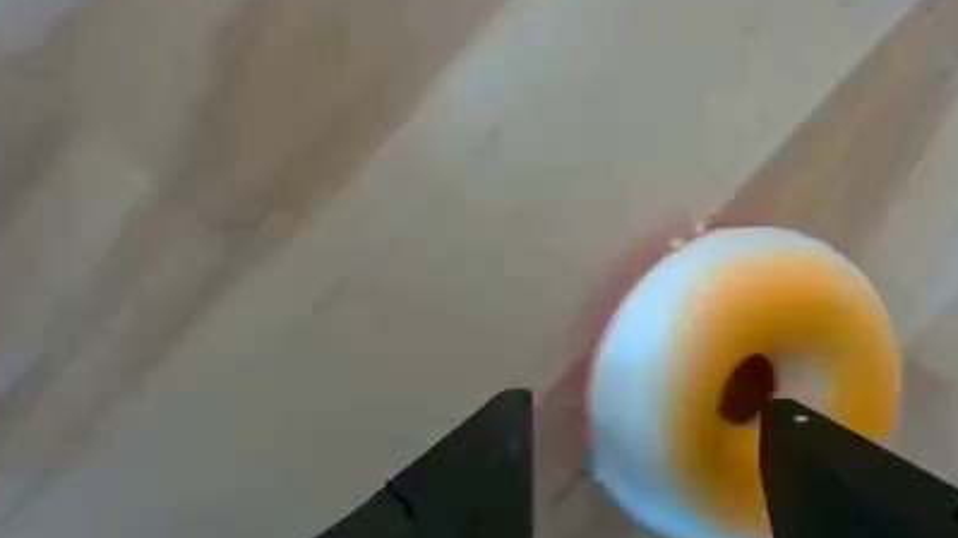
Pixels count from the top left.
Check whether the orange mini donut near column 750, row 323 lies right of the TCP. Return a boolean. True
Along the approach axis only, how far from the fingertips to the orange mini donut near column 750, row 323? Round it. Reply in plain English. Along where the gripper points, the separation between its tips and the orange mini donut near column 750, row 323 is 2 centimetres.
